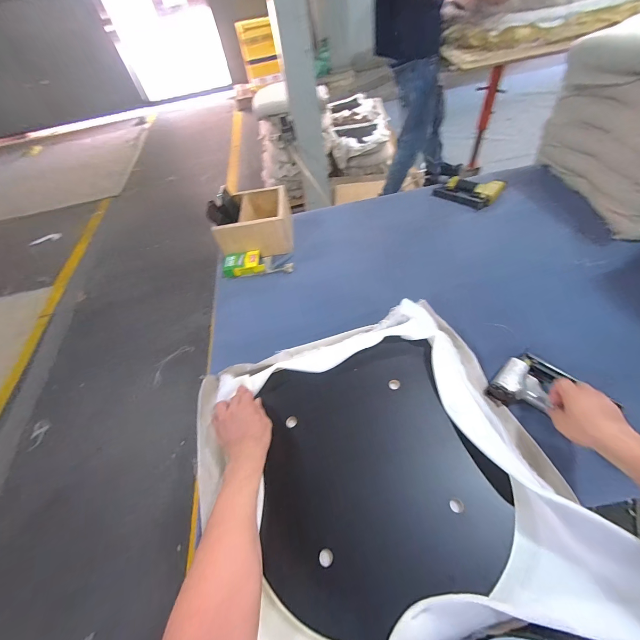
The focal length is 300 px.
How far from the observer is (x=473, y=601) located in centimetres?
39.7

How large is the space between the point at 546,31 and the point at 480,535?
158.5 cm

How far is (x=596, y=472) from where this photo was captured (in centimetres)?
63.5

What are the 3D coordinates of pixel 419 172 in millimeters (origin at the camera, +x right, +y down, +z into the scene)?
(621, -925, 1866)

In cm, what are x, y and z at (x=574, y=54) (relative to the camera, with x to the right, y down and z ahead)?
(69.9, -73.1, 82.0)

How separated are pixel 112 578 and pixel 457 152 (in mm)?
2681

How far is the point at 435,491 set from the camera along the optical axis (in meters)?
0.496

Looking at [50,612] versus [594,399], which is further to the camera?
[50,612]

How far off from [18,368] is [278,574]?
7.842ft

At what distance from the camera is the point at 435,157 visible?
1.768 metres

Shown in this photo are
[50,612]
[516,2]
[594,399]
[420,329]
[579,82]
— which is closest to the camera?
[594,399]

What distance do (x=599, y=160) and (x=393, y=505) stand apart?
1.073m

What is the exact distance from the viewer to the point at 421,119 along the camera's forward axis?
1.368m

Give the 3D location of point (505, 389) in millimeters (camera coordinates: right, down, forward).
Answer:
(369, 138, 592)

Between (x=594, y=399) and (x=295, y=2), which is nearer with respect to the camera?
(x=594, y=399)

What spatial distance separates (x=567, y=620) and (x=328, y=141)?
2.470m

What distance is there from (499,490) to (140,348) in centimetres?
228.8

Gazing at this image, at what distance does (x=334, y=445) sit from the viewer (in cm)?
56.7

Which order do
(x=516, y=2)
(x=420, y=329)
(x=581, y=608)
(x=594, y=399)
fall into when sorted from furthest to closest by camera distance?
(x=516, y=2) → (x=420, y=329) → (x=594, y=399) → (x=581, y=608)

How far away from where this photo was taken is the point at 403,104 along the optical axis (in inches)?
53.21

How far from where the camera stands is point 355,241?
1052mm

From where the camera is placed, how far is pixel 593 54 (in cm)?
77.6

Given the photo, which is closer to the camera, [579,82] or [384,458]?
[384,458]
